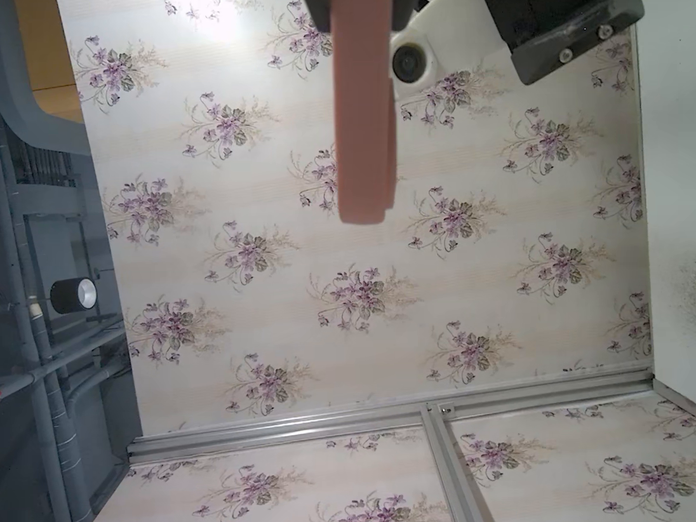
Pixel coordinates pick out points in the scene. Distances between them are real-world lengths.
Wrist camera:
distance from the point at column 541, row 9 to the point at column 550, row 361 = 69 centimetres.
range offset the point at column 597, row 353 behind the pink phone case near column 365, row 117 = 71 centimetres.
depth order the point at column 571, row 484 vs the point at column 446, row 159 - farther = The point at column 446, row 159.
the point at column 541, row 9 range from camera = 24 centimetres.
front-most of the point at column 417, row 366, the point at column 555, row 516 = The point at column 555, row 516.
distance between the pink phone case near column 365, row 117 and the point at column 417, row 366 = 77 centimetres.
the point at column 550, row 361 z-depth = 79 centimetres.
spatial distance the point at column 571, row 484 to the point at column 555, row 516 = 7 centimetres.
